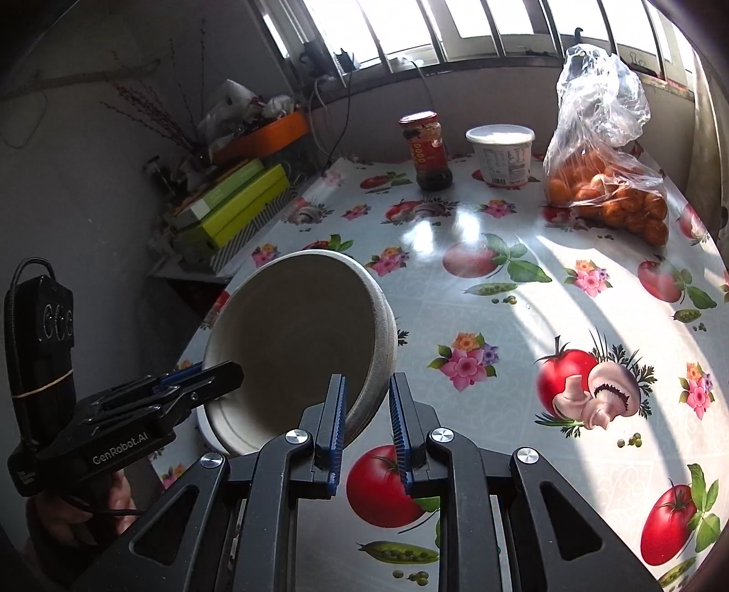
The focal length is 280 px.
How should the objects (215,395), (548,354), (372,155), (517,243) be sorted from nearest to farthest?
(215,395) → (548,354) → (517,243) → (372,155)

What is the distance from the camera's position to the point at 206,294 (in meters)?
1.020

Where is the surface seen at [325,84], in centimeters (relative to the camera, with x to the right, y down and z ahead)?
(-10.8, -62.4, 58.9)

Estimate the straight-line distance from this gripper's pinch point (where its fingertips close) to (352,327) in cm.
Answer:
5.1

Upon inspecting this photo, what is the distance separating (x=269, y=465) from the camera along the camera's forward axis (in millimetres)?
65

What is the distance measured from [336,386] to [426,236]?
30.2 cm

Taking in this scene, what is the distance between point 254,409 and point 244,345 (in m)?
0.046

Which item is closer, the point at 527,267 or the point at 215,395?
the point at 215,395

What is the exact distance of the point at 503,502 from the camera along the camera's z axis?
61 mm

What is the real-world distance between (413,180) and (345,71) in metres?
0.408

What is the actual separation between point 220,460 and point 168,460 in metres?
0.324

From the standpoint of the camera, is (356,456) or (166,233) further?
(166,233)

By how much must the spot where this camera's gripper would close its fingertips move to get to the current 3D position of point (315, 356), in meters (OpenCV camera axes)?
(-0.034, -0.004, 0.060)

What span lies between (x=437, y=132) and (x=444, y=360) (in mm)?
363

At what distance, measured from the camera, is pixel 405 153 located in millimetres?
642

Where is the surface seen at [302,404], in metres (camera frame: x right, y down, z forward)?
(-0.042, 0.064, 0.180)

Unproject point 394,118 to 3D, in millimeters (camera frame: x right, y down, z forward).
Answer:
(77, -482, 585)

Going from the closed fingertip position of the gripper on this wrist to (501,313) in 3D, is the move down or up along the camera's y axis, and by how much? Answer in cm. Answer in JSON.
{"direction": "up", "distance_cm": 3.2}

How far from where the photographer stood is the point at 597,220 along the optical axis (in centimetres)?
26.9

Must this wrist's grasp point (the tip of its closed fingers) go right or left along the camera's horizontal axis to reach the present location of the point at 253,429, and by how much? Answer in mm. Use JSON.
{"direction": "left", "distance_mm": 72}

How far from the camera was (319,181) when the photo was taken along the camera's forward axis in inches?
22.72

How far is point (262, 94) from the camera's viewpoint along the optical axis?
0.635m

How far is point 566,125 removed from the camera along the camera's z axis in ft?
0.778

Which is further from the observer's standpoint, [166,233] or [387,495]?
[166,233]

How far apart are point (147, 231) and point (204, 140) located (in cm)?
46.0

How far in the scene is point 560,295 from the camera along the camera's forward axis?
0.230m

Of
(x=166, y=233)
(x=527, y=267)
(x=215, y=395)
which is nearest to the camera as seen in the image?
(x=215, y=395)
